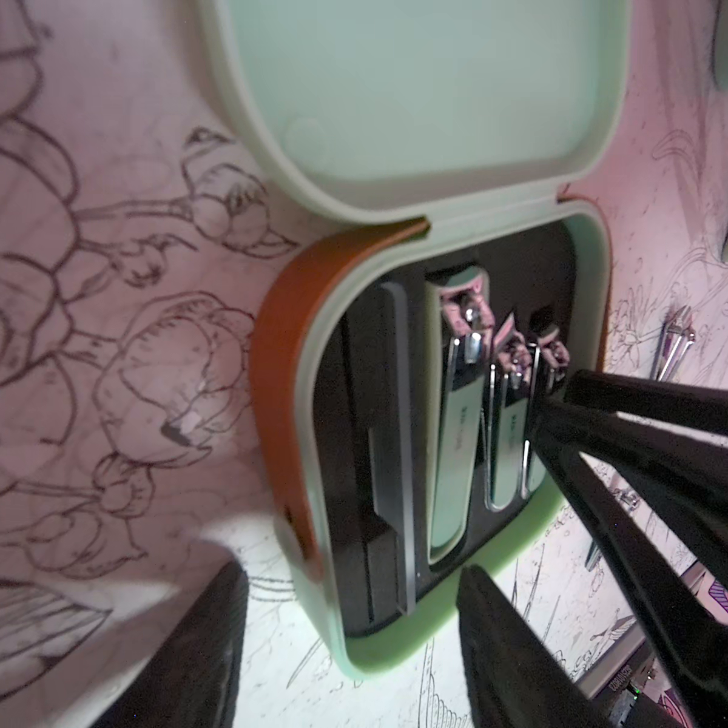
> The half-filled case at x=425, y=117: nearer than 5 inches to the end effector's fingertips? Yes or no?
Yes
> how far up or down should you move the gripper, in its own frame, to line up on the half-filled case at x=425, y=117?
Up by 3.6 inches
